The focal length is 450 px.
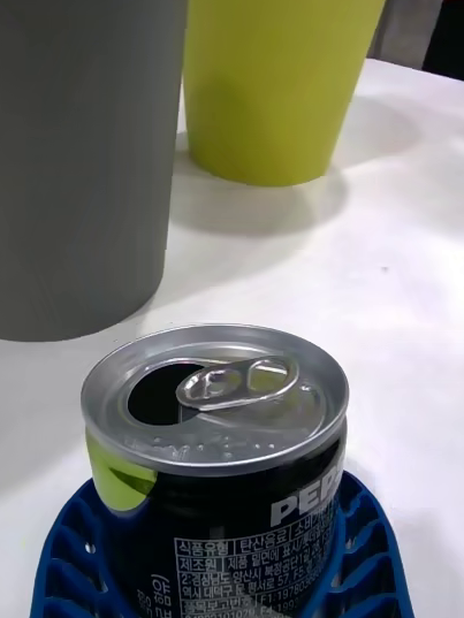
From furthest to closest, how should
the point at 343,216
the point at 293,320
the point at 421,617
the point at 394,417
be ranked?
the point at 343,216 → the point at 293,320 → the point at 394,417 → the point at 421,617

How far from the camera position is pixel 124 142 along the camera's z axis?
8.43 inches

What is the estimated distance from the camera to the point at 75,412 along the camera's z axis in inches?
9.61

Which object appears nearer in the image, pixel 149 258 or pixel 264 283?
pixel 149 258

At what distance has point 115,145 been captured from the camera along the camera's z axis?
0.212m

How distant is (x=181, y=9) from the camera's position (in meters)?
0.209

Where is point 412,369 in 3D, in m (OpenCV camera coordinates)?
(0.115, 0.039, 0.288)

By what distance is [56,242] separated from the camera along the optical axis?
0.230 metres

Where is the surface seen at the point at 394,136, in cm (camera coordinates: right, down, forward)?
(20.4, -21.7, 57.6)

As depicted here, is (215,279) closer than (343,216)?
Yes

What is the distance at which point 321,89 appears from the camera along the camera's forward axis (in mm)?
392

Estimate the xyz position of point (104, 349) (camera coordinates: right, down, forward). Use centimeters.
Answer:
(-7.9, 2.5, 27.9)

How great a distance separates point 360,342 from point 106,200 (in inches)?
7.23

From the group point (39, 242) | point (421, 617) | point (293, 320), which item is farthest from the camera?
point (293, 320)

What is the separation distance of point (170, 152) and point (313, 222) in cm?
18.6

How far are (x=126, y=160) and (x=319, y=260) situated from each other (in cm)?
19.3

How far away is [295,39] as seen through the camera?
1.169 ft

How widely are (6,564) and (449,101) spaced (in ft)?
2.602

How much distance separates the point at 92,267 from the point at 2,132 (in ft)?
0.282

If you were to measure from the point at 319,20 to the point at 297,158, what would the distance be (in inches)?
4.57

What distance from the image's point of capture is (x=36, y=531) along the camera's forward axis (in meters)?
0.197

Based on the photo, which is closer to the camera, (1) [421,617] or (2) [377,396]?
(1) [421,617]

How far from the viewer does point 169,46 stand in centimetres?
21.0
